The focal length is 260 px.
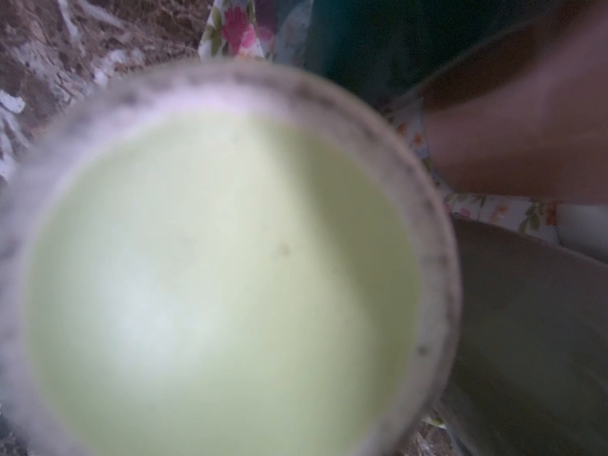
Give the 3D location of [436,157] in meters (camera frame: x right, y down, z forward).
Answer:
(0.068, -0.034, 0.130)

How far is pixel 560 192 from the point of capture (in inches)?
3.42

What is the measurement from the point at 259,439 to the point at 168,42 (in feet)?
0.480

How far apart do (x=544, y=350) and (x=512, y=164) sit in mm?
60

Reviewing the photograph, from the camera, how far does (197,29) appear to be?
11.8 centimetres

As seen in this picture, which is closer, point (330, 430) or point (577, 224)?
point (330, 430)

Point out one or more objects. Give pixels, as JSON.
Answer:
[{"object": "green mug", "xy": [218, 257]}]

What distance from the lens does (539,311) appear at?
0.229ft

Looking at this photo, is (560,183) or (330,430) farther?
(560,183)

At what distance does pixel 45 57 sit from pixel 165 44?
0.053 meters

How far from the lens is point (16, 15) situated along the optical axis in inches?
4.36

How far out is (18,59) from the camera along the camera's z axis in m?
0.114

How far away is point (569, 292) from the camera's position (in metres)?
0.070

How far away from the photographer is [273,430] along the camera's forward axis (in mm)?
40

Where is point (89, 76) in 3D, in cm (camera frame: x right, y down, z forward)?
(-9.8, -6.5, 11.7)

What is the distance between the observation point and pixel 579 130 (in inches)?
2.69

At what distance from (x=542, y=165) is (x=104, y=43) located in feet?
0.597

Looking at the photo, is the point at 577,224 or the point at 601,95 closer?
the point at 601,95
